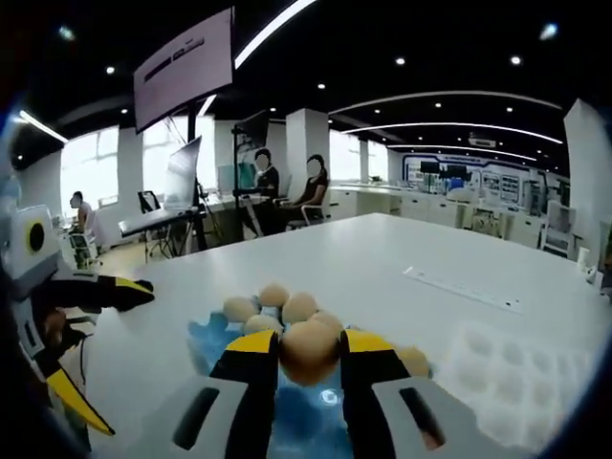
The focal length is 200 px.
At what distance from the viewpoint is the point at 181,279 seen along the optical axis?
37.0cm

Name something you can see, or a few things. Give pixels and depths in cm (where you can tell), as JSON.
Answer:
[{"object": "tan egg", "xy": [307, 349], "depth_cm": 9.6}, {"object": "white dimpled plastic tray", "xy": [512, 367]}]

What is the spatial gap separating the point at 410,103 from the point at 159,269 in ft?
16.84

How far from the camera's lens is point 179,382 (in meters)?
0.14

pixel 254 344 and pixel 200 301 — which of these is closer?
pixel 254 344

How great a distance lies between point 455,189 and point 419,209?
2.047ft

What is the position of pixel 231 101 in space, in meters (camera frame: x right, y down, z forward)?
(-1.670, -2.933, 3.414)

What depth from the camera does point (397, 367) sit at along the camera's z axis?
0.06 meters

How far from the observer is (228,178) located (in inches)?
135.97

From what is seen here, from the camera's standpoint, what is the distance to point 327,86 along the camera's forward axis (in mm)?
3123

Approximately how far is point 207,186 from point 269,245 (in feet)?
13.98

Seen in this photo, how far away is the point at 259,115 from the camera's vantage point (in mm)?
1502

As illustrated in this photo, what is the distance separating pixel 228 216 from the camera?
214.6cm

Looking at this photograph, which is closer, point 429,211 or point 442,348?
point 442,348

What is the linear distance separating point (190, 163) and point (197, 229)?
26.9cm

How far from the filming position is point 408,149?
580.1cm

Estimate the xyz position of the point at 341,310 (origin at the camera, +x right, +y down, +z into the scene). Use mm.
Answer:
(49, 110, 289)

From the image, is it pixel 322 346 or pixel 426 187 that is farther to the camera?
pixel 426 187
